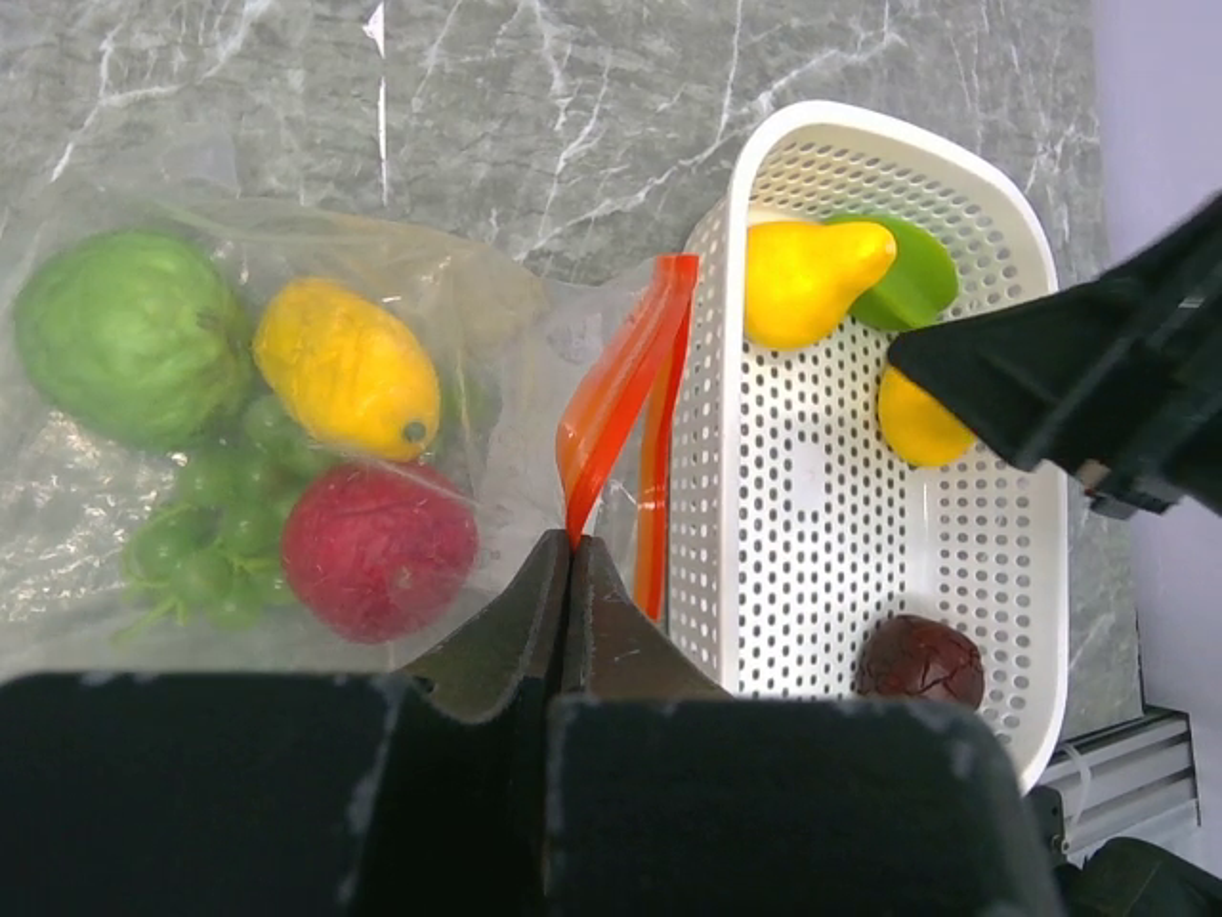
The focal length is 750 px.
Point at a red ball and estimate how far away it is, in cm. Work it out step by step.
Position in the image: (379, 545)
Edge pixels: (283, 553), (476, 553)
Size in pixels = 476 - 283 = 193 px
Real size ≈ 7.0 cm
Distance from the camera = focal length × real size / size in pixels = 750 × 7.0 / 193 = 27.2 cm
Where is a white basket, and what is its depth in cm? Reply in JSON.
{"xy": [808, 535], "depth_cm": 44.2}
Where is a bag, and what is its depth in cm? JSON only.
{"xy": [273, 405], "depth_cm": 28.2}
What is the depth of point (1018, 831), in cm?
3.0
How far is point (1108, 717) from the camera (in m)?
0.583
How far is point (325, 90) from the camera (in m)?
0.336
